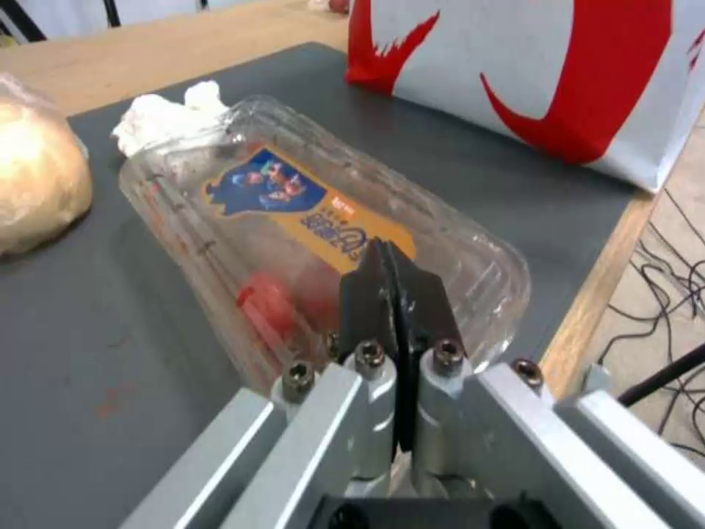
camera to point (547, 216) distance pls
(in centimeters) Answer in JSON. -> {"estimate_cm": 23.7}
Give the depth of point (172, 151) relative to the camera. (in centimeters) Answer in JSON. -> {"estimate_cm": 24.2}
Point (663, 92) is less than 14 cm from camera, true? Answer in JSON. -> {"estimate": false}
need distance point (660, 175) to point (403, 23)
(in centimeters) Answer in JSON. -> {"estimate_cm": 20.4}
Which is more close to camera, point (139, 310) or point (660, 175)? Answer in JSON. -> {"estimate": "point (139, 310)"}
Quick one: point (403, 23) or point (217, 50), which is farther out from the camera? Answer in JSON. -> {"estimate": "point (217, 50)"}
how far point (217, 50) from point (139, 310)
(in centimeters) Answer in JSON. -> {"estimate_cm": 37.2}
